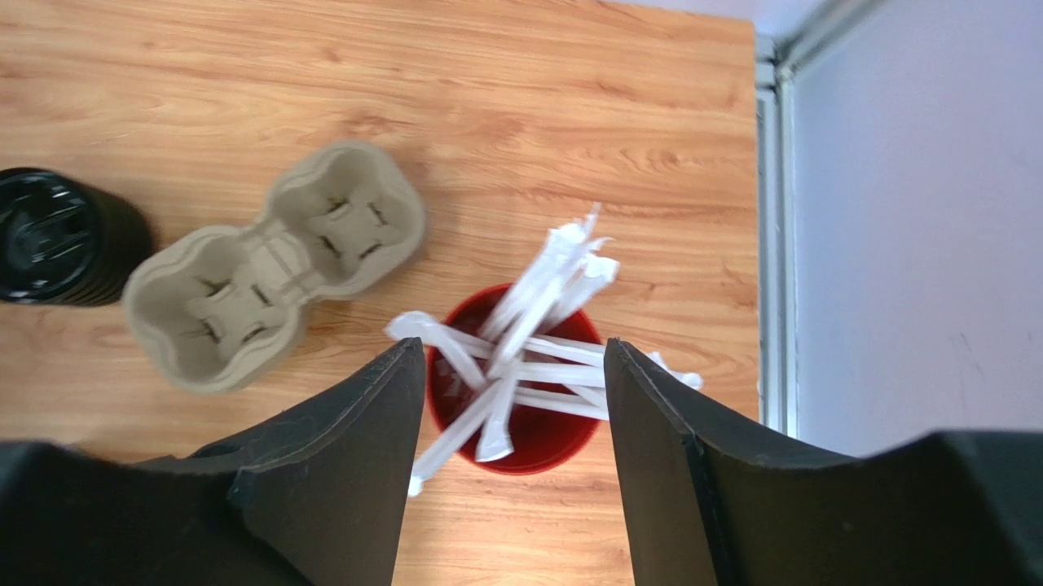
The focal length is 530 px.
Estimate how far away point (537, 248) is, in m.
0.460
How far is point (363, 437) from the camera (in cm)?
9.2
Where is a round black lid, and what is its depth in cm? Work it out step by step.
Location: (49, 216)
Endpoints: (50, 172), (50, 299)
Size in pixels = 299 − 172 = 127 px
True size ≈ 8.3 cm
Distance = focal length × true size / size in pixels = 530 × 8.3 / 127 = 34.6 cm
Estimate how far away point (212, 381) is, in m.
0.352
